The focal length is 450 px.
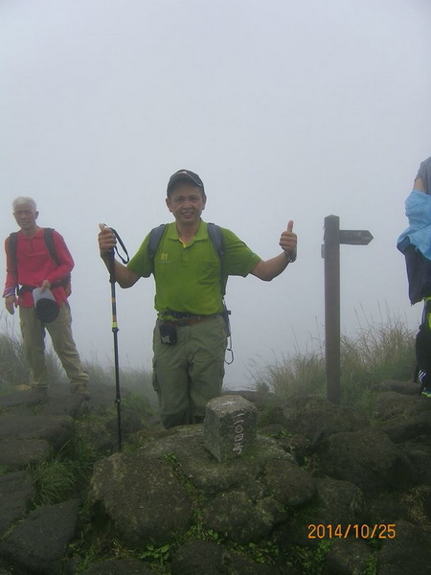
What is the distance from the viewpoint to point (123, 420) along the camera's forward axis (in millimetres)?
4980

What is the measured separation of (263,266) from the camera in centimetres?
378

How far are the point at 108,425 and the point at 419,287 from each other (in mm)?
3371

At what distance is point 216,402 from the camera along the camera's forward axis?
10.6 ft

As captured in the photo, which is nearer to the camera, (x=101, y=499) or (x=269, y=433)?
(x=101, y=499)

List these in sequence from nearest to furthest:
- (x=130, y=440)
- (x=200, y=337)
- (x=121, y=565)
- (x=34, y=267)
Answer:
(x=121, y=565), (x=200, y=337), (x=130, y=440), (x=34, y=267)

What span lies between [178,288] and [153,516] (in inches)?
68.1

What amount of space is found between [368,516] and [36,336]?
4.27 meters

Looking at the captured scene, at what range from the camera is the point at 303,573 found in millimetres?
2516

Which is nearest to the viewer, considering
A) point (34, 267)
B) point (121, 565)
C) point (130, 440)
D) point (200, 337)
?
point (121, 565)

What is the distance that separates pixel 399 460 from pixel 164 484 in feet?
5.55

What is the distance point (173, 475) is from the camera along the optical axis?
9.82 ft

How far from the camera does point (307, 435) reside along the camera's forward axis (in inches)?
152

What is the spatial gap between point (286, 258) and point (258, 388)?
14.5ft

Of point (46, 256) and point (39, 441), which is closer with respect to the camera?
point (39, 441)

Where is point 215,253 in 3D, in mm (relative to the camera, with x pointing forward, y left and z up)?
(3805, -4, 290)

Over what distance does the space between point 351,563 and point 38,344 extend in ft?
14.3

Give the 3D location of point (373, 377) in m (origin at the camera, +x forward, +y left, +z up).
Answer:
(6.00, -2.12, -1.20)

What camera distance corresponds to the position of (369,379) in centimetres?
596

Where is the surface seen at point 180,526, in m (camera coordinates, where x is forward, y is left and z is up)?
(2.64, 0.21, -1.41)

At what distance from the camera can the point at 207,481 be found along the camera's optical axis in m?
2.91

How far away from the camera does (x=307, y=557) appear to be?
257 cm
